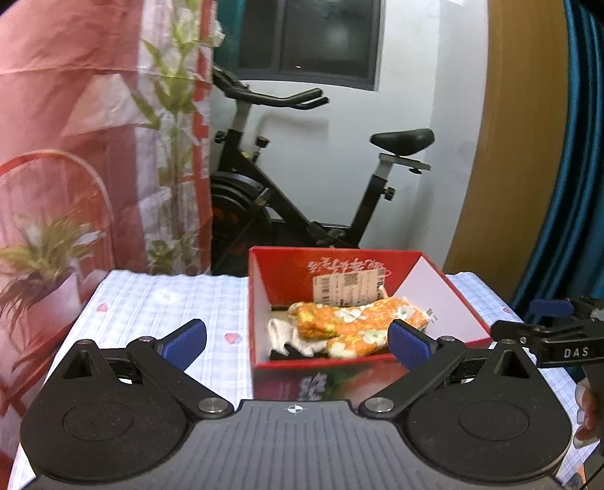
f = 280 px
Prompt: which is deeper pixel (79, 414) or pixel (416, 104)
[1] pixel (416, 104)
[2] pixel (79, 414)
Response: [1] pixel (416, 104)

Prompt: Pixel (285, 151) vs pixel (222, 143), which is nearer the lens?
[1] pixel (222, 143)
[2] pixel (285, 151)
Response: [1] pixel (222, 143)

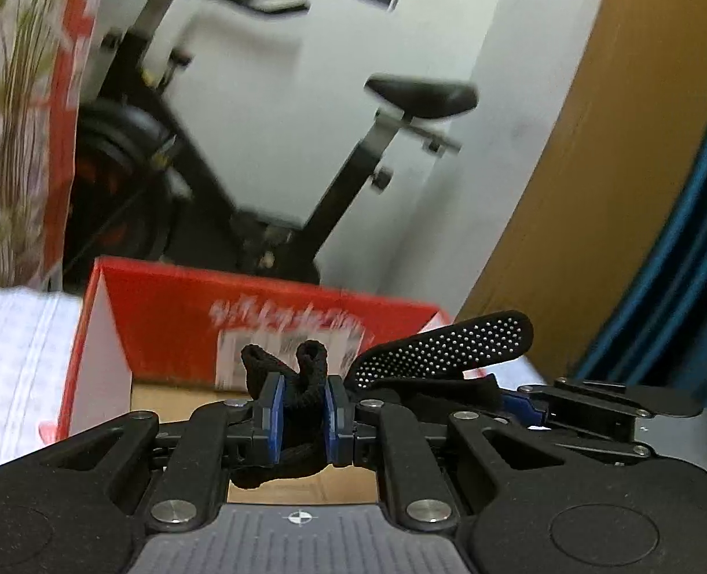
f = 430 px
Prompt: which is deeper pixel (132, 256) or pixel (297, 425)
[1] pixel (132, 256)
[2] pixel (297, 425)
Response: [1] pixel (132, 256)

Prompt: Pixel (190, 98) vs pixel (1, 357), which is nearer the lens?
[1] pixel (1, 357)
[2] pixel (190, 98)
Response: [1] pixel (1, 357)

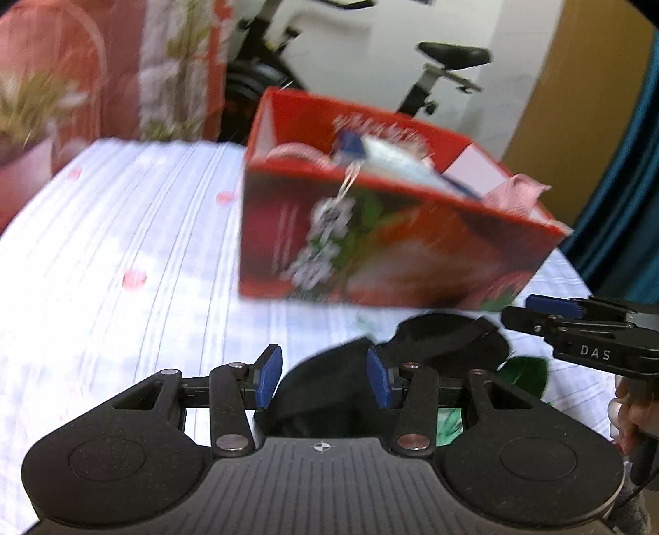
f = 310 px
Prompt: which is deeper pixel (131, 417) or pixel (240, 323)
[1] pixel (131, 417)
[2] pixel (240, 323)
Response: [2] pixel (240, 323)

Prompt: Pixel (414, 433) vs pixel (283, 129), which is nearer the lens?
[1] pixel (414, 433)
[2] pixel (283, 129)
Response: [1] pixel (414, 433)

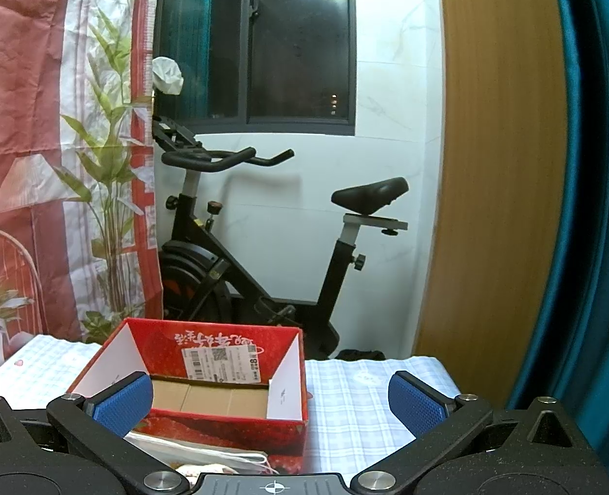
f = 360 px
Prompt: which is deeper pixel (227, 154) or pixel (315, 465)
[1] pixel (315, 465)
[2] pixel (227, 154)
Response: [2] pixel (227, 154)

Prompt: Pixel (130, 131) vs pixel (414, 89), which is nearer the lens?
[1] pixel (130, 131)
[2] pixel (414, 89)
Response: [1] pixel (130, 131)

